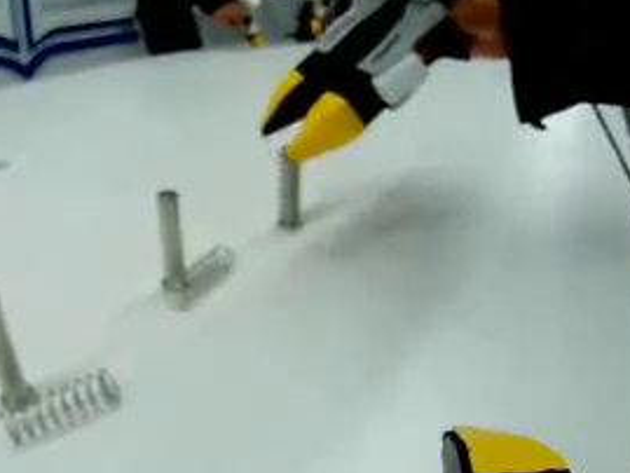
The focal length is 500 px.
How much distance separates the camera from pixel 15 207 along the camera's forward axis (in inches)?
14.23

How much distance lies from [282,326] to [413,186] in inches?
9.06

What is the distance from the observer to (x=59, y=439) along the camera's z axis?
6.73 inches

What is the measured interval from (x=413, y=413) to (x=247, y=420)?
72 mm

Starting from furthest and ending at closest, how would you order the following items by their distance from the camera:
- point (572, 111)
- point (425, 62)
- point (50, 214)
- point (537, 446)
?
1. point (572, 111)
2. point (50, 214)
3. point (425, 62)
4. point (537, 446)

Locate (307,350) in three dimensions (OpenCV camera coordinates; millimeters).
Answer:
(-2, 55, 239)

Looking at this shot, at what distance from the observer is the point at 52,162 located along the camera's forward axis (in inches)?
18.06

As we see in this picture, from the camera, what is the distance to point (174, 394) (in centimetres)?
20.5

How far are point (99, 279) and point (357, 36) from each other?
226 mm

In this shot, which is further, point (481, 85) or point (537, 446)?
point (481, 85)

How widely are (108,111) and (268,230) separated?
0.448 m

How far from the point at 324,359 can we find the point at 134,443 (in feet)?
0.316

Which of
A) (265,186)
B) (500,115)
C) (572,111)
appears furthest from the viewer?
(572,111)

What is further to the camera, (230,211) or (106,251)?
(230,211)

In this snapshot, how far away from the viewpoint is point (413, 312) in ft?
0.887

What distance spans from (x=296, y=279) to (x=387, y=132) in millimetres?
347

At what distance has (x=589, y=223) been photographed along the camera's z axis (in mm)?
384

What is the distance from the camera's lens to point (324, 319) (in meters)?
0.261

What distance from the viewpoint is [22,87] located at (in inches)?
35.05

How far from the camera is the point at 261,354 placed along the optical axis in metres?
0.233

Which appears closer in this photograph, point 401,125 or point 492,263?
point 492,263

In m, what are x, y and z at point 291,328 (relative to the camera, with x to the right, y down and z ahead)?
(-0.011, 0.047, 0.253)

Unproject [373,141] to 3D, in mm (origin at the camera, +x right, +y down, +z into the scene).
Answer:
(68, -105, 554)
